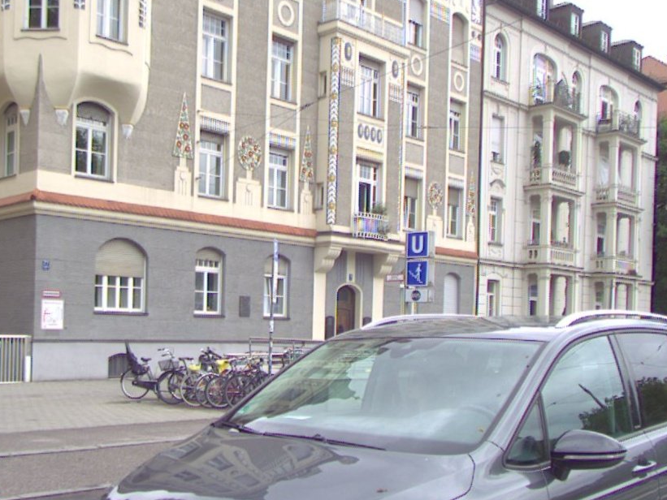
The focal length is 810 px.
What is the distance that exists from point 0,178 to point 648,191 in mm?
42234

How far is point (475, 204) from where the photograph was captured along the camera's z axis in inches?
1520

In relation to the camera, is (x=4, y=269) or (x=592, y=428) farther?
(x=4, y=269)

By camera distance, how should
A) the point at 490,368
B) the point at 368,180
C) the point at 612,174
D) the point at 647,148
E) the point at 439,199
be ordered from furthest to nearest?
the point at 647,148, the point at 612,174, the point at 439,199, the point at 368,180, the point at 490,368

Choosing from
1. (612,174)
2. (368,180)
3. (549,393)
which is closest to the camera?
(549,393)

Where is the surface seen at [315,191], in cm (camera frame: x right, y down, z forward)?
(-75, -206, 3021)

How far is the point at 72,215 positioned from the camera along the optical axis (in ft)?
72.7

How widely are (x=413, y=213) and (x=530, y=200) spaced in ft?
29.4

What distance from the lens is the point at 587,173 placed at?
156 ft

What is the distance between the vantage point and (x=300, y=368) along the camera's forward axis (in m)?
4.44

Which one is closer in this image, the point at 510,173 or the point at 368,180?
the point at 368,180

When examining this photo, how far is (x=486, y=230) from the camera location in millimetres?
39444

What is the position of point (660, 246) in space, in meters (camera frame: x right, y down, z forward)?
(20.11, -0.02, 55.36)

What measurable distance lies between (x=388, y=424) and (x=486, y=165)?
116ft

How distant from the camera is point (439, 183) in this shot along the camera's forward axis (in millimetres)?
36382

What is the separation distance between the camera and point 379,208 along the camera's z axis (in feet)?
104

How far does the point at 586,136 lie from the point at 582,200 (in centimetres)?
504

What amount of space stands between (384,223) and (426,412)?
26.6 metres

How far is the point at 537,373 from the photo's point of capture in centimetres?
351

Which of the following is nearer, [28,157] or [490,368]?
[490,368]

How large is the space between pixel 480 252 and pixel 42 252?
887 inches

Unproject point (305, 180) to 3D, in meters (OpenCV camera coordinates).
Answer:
(-1.08, -2.39, 29.78)

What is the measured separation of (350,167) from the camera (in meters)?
30.6
